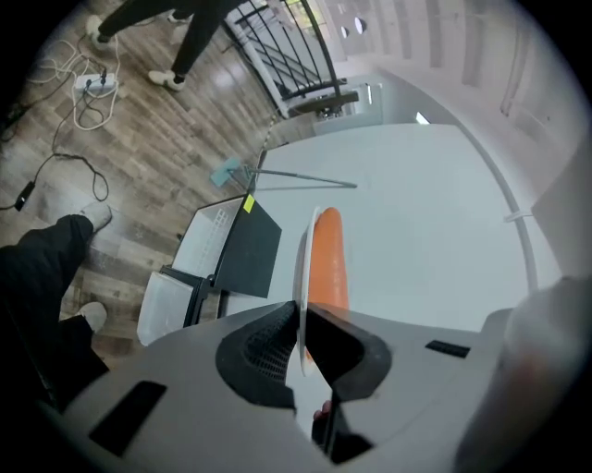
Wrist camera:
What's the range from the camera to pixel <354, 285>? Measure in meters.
0.621 meters, roughly.
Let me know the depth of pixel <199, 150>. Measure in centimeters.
The depth is 76.0 centimeters.
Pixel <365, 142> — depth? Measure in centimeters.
Maybe 94.7 centimeters.
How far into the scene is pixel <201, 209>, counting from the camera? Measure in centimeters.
Looks like 72.5 centimeters.
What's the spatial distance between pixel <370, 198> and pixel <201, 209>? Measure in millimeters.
Close to 1005 millimeters.
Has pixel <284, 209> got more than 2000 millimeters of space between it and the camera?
no
